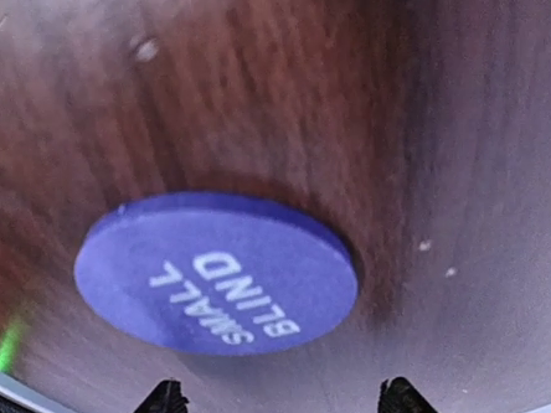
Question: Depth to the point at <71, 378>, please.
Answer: 4.7 inches.

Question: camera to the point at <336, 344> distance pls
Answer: 3.6 inches.

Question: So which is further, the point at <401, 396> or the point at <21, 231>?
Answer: The point at <401, 396>.

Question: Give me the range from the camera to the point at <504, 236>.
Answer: 2.5 inches.

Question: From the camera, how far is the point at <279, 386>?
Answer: 4.6 inches.

